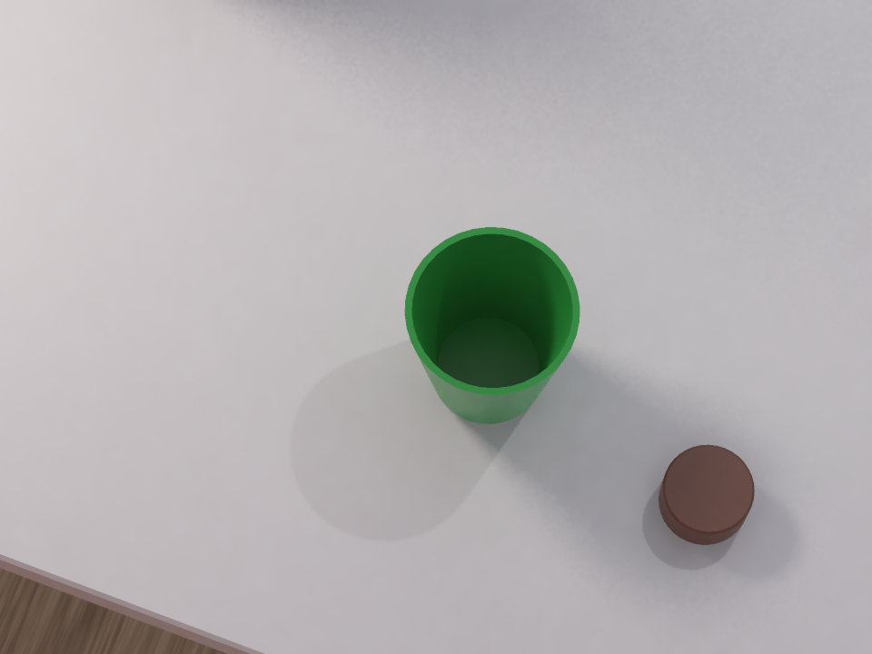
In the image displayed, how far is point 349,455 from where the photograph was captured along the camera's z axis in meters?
1.226

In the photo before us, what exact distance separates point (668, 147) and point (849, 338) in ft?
0.395

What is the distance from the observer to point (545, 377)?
114.2 centimetres

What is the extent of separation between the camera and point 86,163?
1.265m

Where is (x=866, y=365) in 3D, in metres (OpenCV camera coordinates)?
(0.192, 0.017, 1.238)

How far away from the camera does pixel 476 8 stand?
4.220ft

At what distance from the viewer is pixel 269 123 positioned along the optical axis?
127.0 cm

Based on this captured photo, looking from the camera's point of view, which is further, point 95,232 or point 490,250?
point 95,232

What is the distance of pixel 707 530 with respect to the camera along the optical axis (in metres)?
1.193

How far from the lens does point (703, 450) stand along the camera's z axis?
1203mm

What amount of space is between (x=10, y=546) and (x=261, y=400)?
0.418ft

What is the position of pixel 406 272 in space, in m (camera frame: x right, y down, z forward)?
(-0.013, -0.025, 1.250)

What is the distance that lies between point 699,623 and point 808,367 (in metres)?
0.127

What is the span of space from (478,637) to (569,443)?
0.096 m

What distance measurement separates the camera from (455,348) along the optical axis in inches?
48.66

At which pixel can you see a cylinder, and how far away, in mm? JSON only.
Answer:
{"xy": [706, 494], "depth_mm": 1197}

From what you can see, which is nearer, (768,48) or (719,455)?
(719,455)
